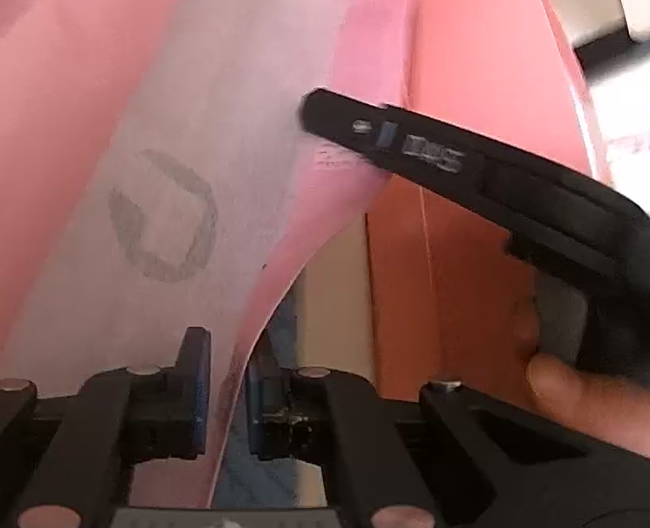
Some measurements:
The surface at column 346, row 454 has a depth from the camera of 0.078 meters.
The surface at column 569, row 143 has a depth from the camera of 0.262 meters.
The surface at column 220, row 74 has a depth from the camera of 0.220 meters.
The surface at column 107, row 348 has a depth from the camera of 0.159 meters.
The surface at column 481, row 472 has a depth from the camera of 0.074 meters.
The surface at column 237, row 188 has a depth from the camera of 0.215 meters.
